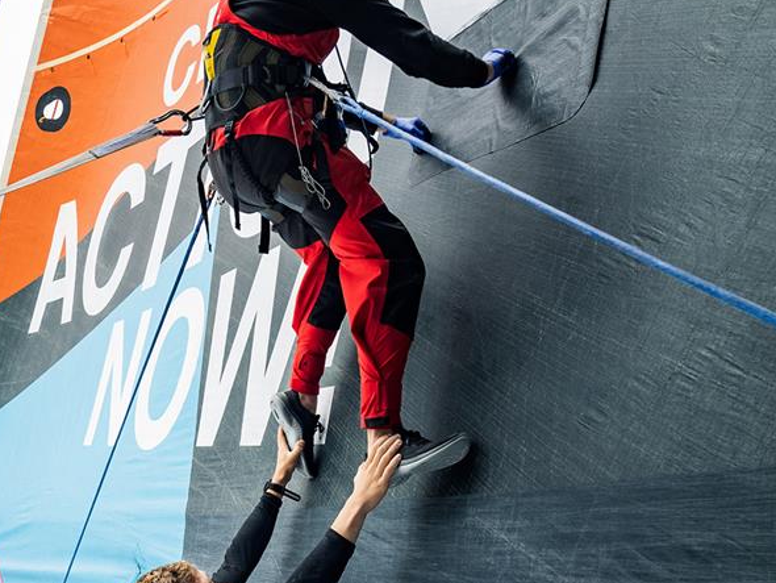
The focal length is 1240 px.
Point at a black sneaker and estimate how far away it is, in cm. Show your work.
Pixel: (299, 427)
Edges: (282, 390), (317, 473)
Apparent size = √((317 - 282)² + (473 - 390)²) = 90 px
Actual size ≈ 27.3 cm
Depth = focal length · actual size / apparent size = 1240 · 27.3 / 90 = 376.1 cm
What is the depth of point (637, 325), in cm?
275.5
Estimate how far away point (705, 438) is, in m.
2.538
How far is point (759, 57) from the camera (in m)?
2.609
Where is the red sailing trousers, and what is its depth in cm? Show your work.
Pixel: (328, 246)
Edges: (263, 107), (399, 427)
Apparent size = √((399 - 263)² + (427 - 107)²) = 348 px
Actual size ≈ 91.5 cm
Depth = focal length · actual size / apparent size = 1240 · 91.5 / 348 = 326.0 cm
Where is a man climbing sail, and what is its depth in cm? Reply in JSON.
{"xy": [315, 149], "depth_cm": 327.1}
